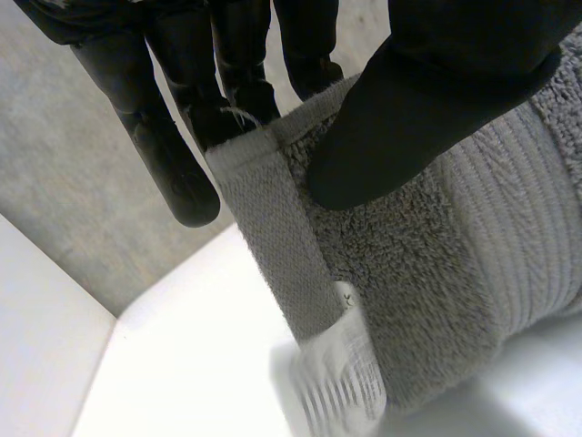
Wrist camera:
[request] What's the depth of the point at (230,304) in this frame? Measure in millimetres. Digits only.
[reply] 392
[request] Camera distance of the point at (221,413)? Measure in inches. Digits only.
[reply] 10.2
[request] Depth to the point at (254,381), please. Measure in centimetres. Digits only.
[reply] 26.5
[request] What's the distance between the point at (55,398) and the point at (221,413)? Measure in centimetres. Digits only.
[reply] 27.0
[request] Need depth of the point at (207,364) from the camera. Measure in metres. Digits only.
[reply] 0.323
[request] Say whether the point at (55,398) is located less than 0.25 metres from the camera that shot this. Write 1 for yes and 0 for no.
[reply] 0
